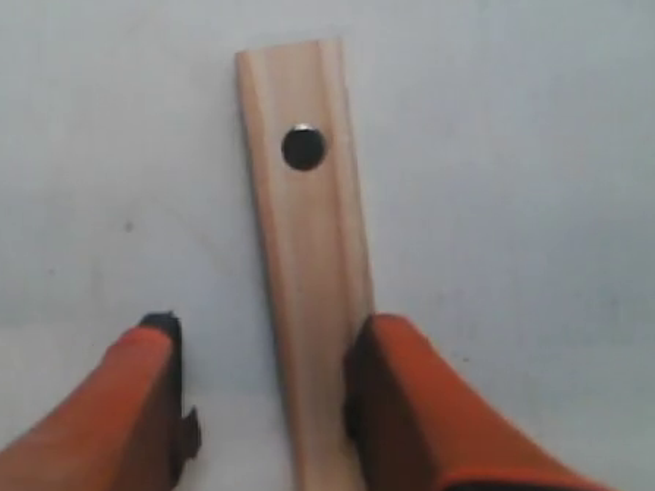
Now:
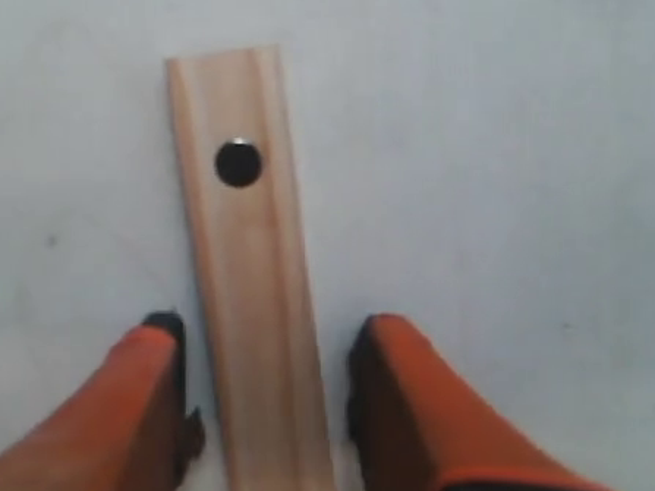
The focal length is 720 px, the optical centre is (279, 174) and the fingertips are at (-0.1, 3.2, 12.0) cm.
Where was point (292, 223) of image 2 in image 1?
[354, 204]
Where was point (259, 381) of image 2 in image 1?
[324, 361]
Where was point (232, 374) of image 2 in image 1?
[297, 355]
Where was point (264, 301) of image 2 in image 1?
[328, 280]
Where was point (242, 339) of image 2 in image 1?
[307, 318]
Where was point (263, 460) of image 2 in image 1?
[327, 441]
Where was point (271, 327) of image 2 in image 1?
[335, 306]
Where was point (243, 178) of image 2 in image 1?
[308, 162]
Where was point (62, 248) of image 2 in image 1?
[135, 235]
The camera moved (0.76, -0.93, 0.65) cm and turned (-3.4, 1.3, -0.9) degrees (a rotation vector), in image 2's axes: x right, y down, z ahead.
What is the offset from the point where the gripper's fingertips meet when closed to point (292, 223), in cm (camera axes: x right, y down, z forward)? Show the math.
In image 1: (354, 204)
Lens distortion: small
Without the rotation = (354, 204) rotated by (3.4, -1.3, 0.9) degrees = (337, 162)
Parallax in y = 162 - 223 = -61 px
Pixels from centre = 162 - 174 = -12 px
Depth = (focal length × move down - pixels from centre × move ahead) / parallax = (720 × (-0.93) - (-12) × 0.65) / (-61) = (-669.6 - (-7.8)) / (-61) = -661.8 / (-61) = 10.8 cm
Right of the camera = (x - centre x) × depth / focal length = (292 - 279) × 10.8 / 720 = 0.2 cm
Down from the camera = (y - centre y) × depth / focal length = (223 - 174) × 10.8 / 720 = 0.7 cm
Offset = (right, down, depth) - fingertips = (0.2, 0.7, 10.8) - (-0.1, 3.2, 12.0) = (0.3, -2.5, -1.2) cm
Between the fingers? no
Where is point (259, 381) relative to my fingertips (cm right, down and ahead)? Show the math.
In image 1: (324, 361)
Lens distortion: small
Without the rotation = (324, 361) rotated by (3.4, -1.3, 0.9) degrees = (305, 316)
Parallax in y = 316 - 381 = -65 px
Pixels from centre = 316 - 174 = 142 px
Depth = (focal length × move down - pixels from centre × move ahead) / parallax = (720 × (-0.93) - 142 × 0.65) / (-65) = (-669.6 - 92.3) / (-65) = -761.9 / (-65) = 11.7 cm
Right of the camera = (x - centre x) × depth / focal length = (259 - 279) × 11.7 / 720 = -0.3 cm
Down from the camera = (y - centre y) × depth / focal length = (381 - 174) × 11.7 / 720 = 3.4 cm
Offset = (right, down, depth) - fingertips = (-0.3, 3.4, 11.7) - (-0.1, 3.2, 12.0) = (-0.2, 0.2, -0.3) cm
Between the fingers? yes
